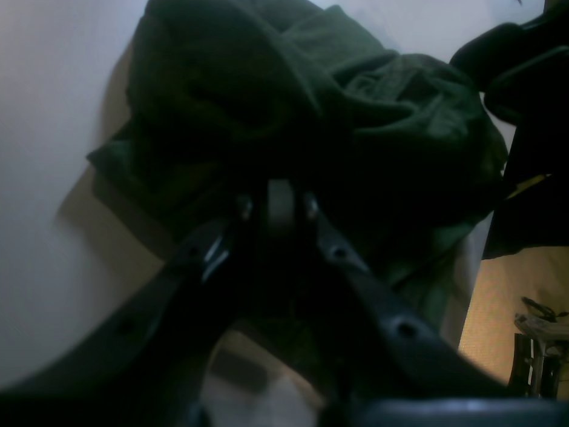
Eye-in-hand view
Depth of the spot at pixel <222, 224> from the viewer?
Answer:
0.096 meters
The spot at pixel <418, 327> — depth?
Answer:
0.063 meters
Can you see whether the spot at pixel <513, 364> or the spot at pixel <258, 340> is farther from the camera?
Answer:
the spot at pixel <513, 364>
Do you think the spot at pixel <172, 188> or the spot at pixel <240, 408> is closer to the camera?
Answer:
the spot at pixel <172, 188>
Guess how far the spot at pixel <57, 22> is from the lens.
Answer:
0.153 meters
